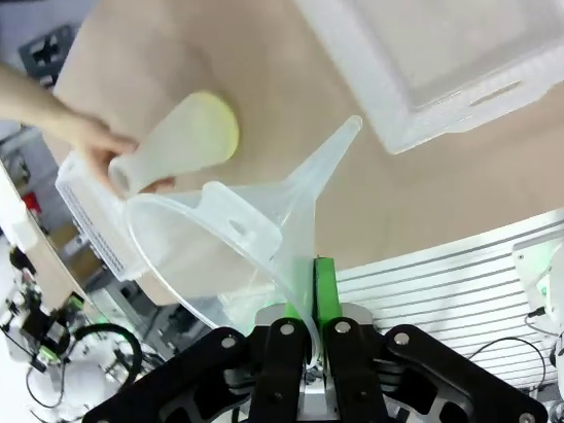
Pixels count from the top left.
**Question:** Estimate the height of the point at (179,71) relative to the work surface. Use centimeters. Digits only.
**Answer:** 0.0

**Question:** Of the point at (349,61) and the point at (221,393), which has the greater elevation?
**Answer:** point at (221,393)

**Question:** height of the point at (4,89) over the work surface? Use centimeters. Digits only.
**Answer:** 21.3

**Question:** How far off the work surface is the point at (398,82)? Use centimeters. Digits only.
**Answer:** 0.0

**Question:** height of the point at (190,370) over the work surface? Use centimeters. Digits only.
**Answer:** 34.4

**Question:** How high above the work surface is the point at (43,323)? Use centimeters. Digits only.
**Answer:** 32.2

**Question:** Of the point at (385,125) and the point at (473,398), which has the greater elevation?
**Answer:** point at (473,398)

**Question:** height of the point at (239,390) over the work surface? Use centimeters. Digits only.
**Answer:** 33.6

